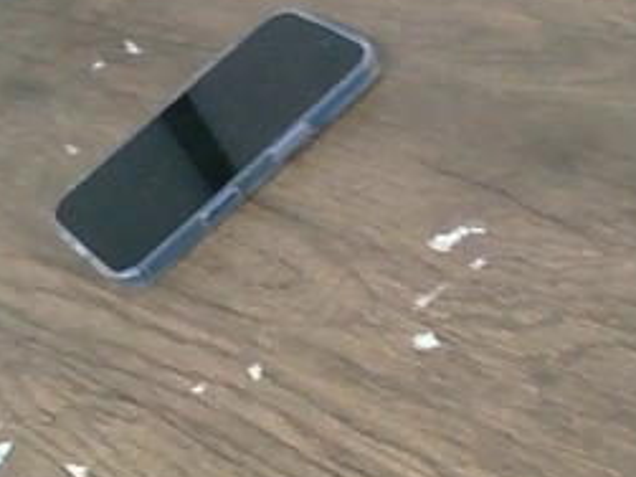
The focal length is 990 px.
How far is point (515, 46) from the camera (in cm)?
41.5
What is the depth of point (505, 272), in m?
0.351
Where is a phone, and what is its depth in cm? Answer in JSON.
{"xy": [297, 69], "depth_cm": 43.4}
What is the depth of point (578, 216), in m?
0.354
